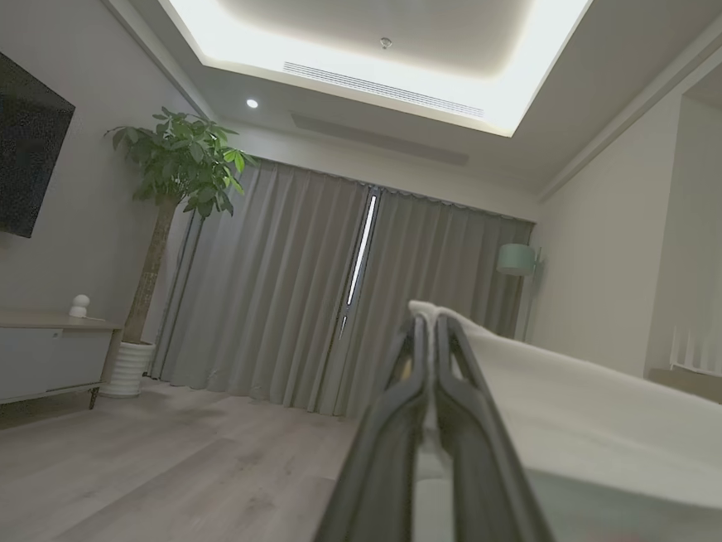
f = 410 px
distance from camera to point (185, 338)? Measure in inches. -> Depth: 140.3in.
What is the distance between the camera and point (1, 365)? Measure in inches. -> About 71.9in from the camera.
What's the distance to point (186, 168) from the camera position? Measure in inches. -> Its depth is about 114.2in.
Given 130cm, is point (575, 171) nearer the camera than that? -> no
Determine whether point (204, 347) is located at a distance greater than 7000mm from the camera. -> no
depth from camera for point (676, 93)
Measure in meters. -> Roughly 1.736m.
